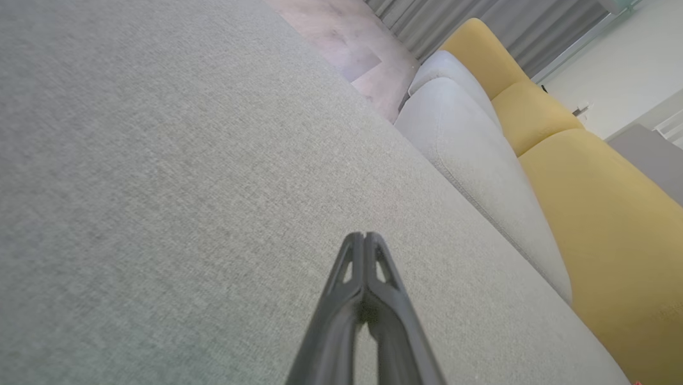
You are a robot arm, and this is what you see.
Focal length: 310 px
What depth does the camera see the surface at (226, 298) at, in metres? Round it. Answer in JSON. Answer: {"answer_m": 0.14}
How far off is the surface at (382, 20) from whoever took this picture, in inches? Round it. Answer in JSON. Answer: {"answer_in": 133}
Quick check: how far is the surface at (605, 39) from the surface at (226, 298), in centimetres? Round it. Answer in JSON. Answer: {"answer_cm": 350}
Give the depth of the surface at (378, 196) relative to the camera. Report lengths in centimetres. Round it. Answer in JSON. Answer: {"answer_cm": 26}
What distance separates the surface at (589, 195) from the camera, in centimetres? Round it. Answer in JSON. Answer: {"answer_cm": 99}
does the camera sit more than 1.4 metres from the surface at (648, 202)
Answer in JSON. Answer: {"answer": false}
